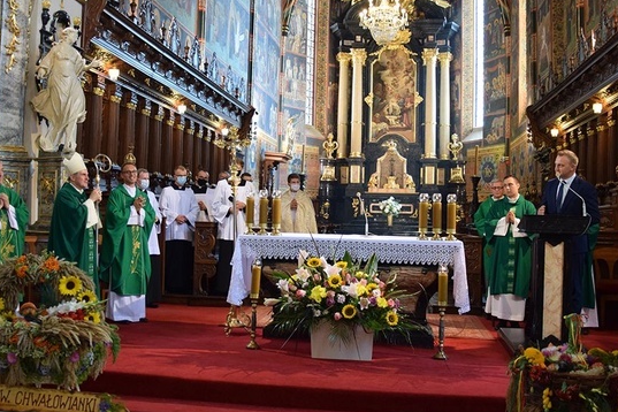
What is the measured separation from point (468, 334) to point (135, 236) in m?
4.00

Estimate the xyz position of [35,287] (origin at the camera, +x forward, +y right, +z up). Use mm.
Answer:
(4548, -1671, -495)

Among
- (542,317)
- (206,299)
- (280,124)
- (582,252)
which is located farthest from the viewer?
(280,124)

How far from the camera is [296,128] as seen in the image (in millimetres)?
27873

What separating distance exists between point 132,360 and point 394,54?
25.1 meters

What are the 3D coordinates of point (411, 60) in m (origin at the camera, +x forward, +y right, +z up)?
(29.45, 4.04, 5.74)

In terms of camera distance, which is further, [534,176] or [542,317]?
[534,176]

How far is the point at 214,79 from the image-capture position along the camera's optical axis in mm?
17884

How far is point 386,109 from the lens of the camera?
29597 mm

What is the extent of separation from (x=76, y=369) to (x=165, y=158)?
1151 centimetres

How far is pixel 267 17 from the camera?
24.1 meters

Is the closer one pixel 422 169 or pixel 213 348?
pixel 213 348

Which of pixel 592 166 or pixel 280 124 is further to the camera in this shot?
pixel 280 124

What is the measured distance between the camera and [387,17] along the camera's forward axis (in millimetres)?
23079

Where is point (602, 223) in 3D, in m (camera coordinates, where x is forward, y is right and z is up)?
(10.39, 4.03, -0.24)

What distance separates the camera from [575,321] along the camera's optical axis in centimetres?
408

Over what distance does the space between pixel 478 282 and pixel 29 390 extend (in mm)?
7727

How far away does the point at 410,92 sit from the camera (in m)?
29.6

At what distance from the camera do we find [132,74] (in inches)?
515

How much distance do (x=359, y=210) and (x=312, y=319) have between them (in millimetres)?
21757

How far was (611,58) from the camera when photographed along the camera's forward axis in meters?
12.7

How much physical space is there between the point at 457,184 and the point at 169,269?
18.0 m

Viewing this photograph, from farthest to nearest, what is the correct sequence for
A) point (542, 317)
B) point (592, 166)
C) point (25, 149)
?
point (592, 166), point (25, 149), point (542, 317)
